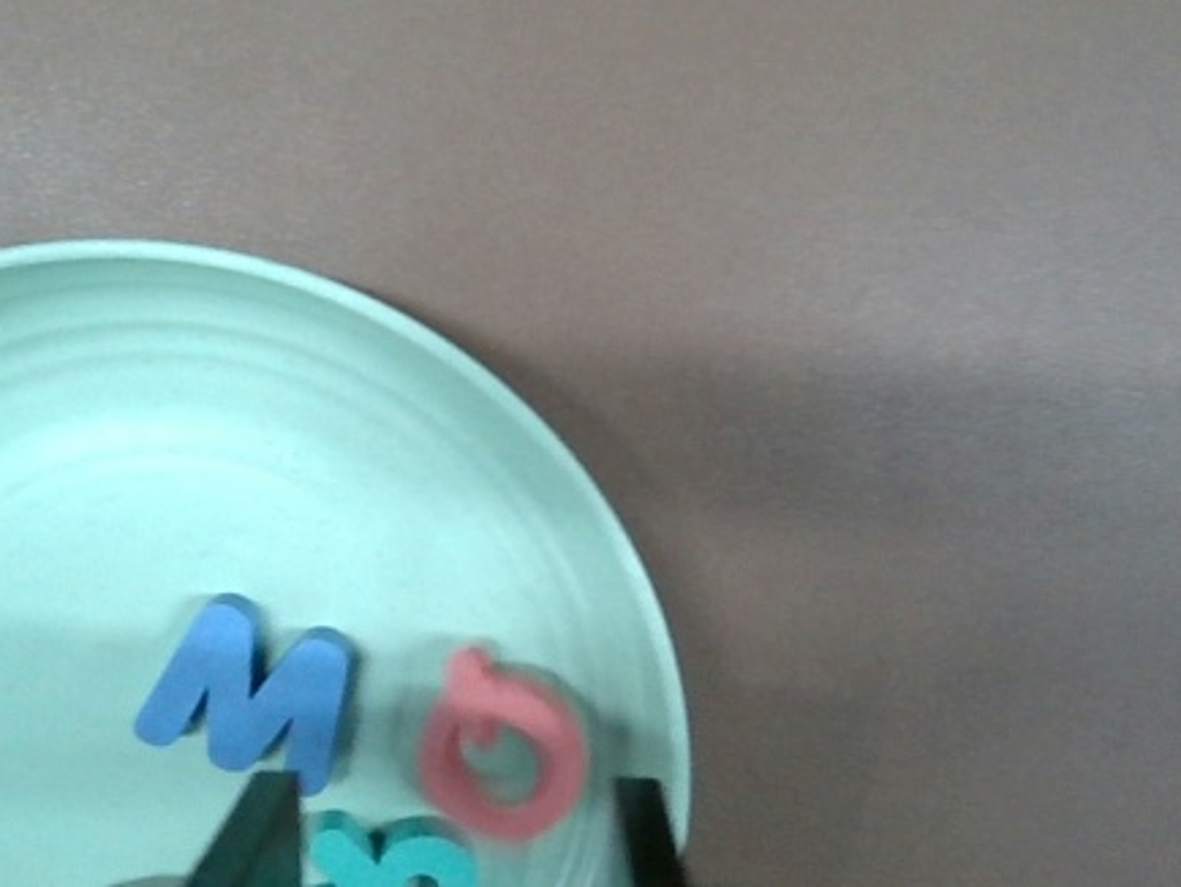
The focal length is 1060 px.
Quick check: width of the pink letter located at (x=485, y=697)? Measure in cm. Somewhere near 3.3cm.
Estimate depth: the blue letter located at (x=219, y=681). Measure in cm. Maybe 20.4cm.
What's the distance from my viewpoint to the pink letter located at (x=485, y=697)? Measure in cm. The camera is 20.8cm from the pink letter located at (x=485, y=697).
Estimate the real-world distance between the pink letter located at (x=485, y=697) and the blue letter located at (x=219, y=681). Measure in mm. Estimated: 52mm.
